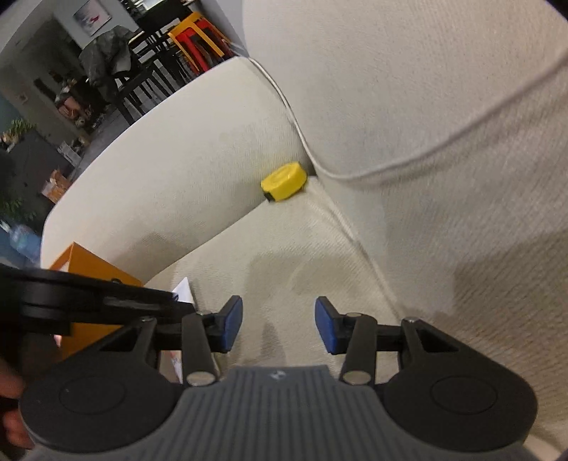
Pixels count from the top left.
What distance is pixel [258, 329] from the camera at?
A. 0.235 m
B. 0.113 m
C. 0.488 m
A
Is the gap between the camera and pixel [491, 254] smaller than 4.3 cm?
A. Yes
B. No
B
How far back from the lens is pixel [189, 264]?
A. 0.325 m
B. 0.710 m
A
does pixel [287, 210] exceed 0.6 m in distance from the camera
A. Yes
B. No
B
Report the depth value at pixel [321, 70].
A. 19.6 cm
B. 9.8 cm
A
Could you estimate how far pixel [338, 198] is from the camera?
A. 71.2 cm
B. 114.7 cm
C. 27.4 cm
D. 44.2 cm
C
